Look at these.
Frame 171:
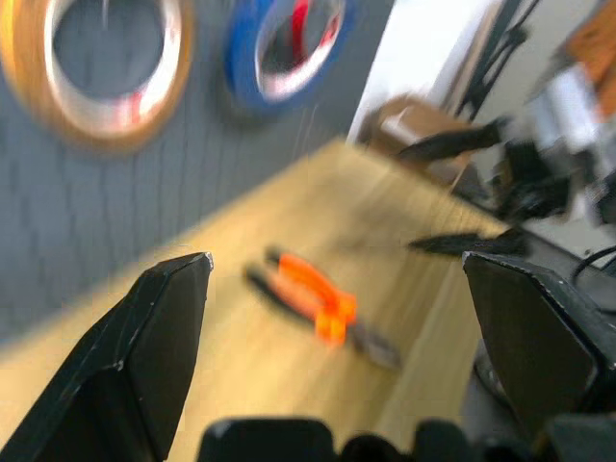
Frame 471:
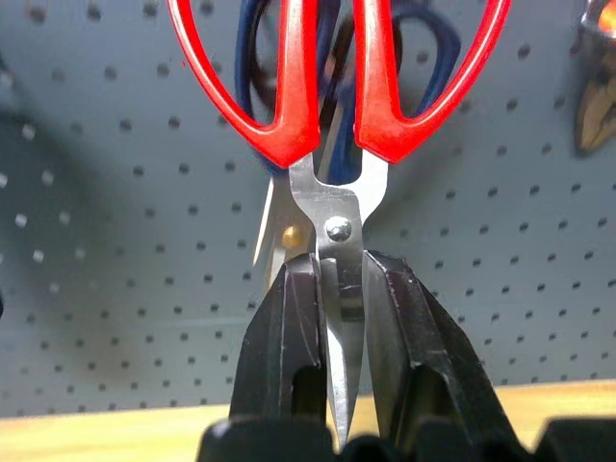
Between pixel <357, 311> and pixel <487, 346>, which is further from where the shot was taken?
pixel <487, 346>
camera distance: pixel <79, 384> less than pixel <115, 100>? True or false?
False
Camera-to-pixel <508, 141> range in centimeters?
19.5
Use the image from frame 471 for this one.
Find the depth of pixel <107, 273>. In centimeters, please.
23.1
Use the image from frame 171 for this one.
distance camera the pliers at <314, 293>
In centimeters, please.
33.5
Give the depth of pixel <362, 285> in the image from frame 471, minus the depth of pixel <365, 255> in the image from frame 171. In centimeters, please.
-28.3
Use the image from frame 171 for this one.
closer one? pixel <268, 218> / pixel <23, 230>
pixel <23, 230>
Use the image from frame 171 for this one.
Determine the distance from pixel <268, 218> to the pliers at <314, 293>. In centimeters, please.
9.9
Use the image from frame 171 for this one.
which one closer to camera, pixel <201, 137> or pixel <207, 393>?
pixel <207, 393>
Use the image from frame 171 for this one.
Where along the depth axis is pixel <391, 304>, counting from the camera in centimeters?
35.2
